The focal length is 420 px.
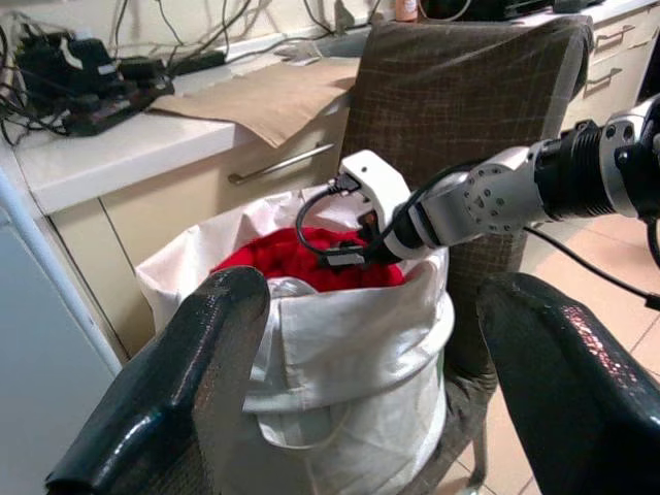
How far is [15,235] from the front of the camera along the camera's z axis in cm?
27.9

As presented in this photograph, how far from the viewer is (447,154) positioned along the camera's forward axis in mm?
571

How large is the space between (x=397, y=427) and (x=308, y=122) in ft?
1.577

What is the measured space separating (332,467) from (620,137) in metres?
0.388

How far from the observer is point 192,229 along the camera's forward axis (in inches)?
21.39

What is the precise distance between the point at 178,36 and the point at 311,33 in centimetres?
34.8

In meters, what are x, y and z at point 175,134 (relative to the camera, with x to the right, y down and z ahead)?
(-0.222, -0.157, 0.587)

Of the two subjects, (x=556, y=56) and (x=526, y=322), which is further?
(x=556, y=56)

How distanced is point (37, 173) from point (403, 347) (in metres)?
0.483

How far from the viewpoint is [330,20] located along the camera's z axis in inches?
43.50

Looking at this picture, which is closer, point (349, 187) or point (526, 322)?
point (526, 322)

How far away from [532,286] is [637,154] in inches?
8.11

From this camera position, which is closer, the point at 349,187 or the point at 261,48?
the point at 349,187

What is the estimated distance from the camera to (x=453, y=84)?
543 millimetres

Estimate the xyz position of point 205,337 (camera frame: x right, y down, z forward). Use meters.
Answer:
(-0.021, 0.015, 0.068)

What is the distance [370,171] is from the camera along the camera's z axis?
1.243ft

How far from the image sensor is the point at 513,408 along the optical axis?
8.8 cm

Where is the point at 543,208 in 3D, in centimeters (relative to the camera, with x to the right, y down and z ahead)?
(14.2, -2.5, 28.2)

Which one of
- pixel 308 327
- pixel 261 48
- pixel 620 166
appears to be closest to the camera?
pixel 620 166

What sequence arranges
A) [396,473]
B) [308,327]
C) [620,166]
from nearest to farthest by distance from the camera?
[620,166] → [308,327] → [396,473]

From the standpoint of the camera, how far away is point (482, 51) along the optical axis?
51.0 centimetres

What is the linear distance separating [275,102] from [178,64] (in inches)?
13.66

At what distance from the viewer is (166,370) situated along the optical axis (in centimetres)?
6.1
